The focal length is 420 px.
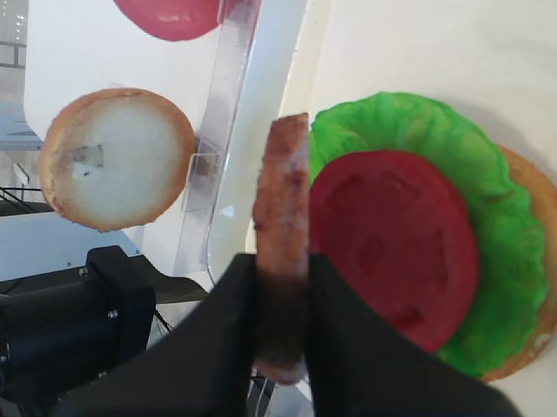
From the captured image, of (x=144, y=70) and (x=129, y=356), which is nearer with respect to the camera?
(x=144, y=70)

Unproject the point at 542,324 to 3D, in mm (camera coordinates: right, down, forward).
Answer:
(87, 43, 142)

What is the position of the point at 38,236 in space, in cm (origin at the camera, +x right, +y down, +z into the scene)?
(-46.3, 8.0, 81.9)

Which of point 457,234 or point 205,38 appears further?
point 205,38

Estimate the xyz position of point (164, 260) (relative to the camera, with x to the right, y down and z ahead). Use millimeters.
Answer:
(-97, 54, 354)

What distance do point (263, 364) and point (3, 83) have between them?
2.884m

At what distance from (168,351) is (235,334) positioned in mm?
12

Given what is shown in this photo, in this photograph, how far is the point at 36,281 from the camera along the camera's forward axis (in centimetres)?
82.7

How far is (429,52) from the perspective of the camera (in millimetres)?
180

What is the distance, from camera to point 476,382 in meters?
0.061

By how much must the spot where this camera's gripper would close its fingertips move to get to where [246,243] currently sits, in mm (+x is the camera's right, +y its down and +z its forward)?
(-22, 6, 151)

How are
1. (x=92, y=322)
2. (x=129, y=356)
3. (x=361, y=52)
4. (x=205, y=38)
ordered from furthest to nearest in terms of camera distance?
(x=129, y=356), (x=92, y=322), (x=205, y=38), (x=361, y=52)

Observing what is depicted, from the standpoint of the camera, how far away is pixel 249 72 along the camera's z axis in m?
0.225

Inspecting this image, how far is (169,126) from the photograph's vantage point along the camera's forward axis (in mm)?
270

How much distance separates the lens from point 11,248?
31.20 inches

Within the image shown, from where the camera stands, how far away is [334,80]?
0.705 feet

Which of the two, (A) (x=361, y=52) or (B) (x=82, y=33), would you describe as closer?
(A) (x=361, y=52)

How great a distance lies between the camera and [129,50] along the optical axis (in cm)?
36.5

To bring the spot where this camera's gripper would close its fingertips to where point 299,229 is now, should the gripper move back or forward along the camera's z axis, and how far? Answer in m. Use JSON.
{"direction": "back", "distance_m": 0.020}

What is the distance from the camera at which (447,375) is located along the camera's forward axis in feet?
0.206

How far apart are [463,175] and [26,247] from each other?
0.862 meters

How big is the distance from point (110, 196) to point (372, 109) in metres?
0.171

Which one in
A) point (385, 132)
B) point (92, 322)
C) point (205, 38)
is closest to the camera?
point (385, 132)

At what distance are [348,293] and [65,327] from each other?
1.131ft

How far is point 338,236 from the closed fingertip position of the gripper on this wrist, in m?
0.065

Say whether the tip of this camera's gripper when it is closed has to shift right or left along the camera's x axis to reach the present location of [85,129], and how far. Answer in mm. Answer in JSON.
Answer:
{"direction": "left", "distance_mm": 108}

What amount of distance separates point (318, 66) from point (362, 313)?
0.536ft
